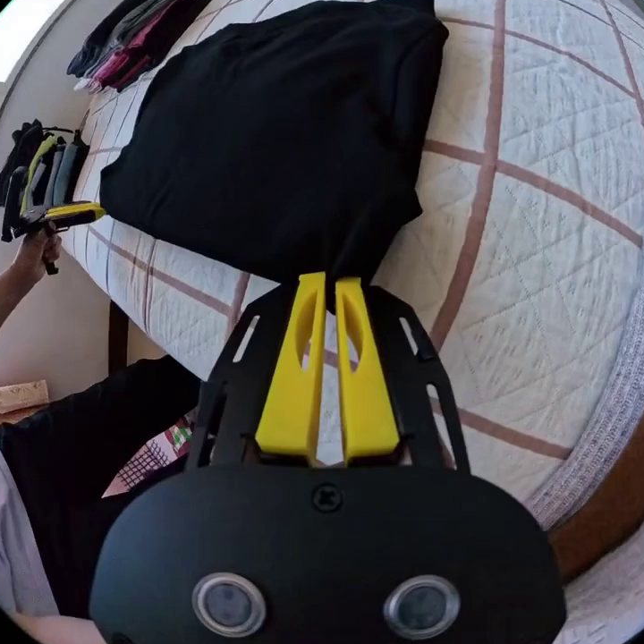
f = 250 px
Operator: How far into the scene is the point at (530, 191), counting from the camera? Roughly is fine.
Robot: 0.13 metres
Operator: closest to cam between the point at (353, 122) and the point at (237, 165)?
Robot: The point at (353, 122)
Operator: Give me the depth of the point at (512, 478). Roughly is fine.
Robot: 0.14 metres
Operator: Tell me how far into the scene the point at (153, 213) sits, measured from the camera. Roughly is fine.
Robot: 0.24 metres
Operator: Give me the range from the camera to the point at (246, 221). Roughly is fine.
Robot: 0.20 metres
